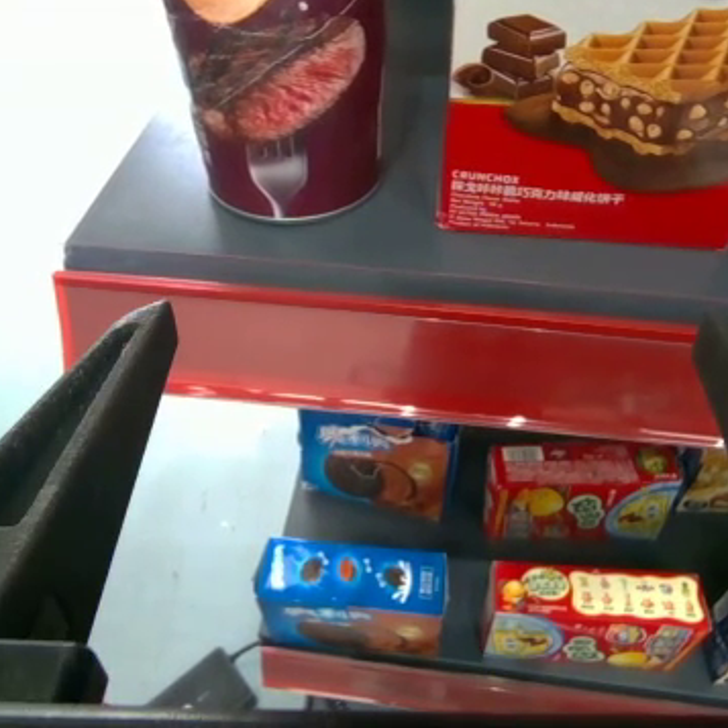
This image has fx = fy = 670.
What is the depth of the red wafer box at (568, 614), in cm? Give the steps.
Physical span ≈ 15.2 cm
Opposite edges: (486, 609), (709, 624)
Apparent span = √((709 - 486)² + (624 - 609)²) = 224 px
Depth = focal length × physical span / apparent span = 670 × 15.2 / 224 = 45.5 cm
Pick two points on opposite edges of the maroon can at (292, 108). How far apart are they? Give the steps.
Physical span ≈ 6.0 cm
Opposite edges: (194, 108), (380, 108)
Apparent span = 380 - 194 = 186 px
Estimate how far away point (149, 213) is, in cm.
23.7
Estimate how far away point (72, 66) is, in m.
1.97
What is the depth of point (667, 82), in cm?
18.2
